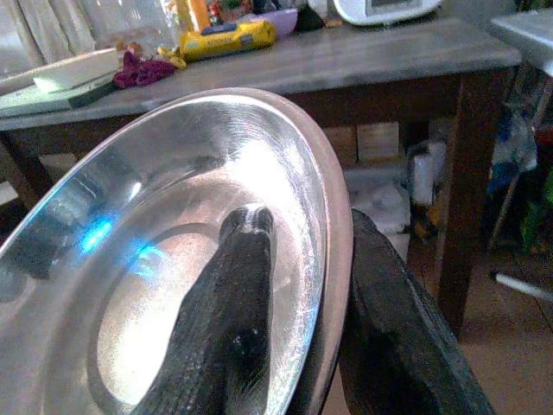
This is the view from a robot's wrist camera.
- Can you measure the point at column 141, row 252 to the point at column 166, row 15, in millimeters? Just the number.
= 1129
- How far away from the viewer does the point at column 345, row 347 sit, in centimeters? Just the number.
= 6.9
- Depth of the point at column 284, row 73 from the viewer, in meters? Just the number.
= 0.607
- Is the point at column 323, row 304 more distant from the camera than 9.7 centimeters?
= no
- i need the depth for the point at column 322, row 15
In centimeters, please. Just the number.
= 100.5
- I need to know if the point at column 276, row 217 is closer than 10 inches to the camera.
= yes
